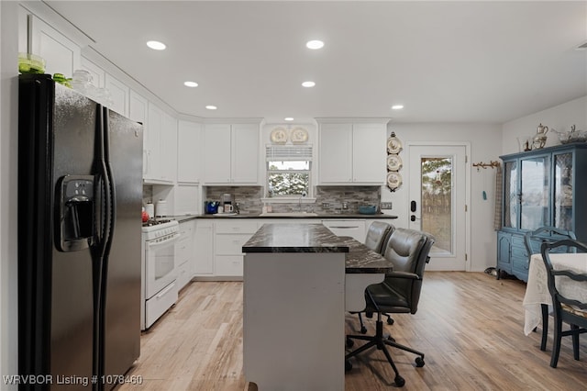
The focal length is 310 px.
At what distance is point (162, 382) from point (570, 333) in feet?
9.70

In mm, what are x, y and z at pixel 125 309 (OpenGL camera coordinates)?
(-1106, -750, -2010)

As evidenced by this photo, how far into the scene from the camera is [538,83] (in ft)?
10.8

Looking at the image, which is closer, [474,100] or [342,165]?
[474,100]

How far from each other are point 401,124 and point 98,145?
460 cm

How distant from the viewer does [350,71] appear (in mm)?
2934

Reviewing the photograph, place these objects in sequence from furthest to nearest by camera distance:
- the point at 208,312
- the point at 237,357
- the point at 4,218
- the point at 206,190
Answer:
the point at 206,190, the point at 208,312, the point at 237,357, the point at 4,218

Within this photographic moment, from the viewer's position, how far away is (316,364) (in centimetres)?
187

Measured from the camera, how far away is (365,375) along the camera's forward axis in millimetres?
2127

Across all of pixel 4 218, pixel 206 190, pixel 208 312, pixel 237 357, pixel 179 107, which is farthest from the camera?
pixel 206 190

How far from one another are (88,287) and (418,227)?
4736mm

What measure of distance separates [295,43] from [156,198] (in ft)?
10.0

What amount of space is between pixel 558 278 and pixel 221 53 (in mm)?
3156

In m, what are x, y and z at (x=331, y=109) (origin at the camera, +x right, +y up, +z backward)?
(0.54, 1.21, -4.31)

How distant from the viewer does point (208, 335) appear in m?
2.75

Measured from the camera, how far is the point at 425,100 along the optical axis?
385 centimetres

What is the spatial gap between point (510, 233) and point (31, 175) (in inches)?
210

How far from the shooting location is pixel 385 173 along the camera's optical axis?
486 centimetres

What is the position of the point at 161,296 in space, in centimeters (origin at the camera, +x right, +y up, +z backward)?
(-132, -102, -307)

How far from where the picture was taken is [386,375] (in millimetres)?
2121

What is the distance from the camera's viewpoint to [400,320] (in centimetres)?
309

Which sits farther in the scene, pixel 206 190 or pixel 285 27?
pixel 206 190

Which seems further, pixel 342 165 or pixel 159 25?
pixel 342 165
